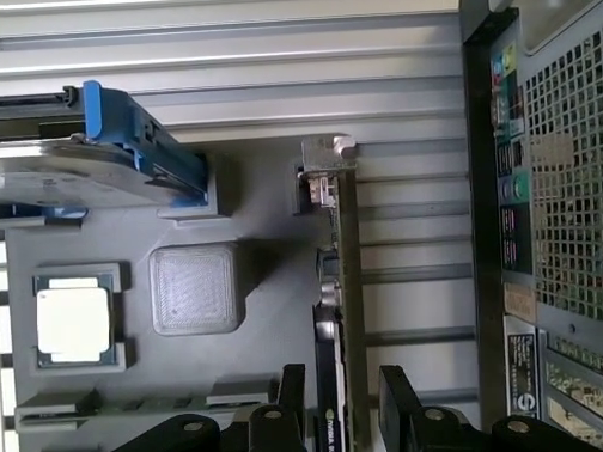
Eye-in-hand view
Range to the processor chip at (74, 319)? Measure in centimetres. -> 27.4 centimetres
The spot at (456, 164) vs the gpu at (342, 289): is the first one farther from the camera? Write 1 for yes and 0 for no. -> 1
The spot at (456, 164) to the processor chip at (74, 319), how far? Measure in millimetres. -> 247 millimetres
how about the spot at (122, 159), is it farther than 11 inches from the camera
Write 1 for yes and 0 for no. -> 0
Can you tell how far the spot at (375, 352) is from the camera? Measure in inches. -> 11.5 inches
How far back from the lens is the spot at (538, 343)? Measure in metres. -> 0.271 metres
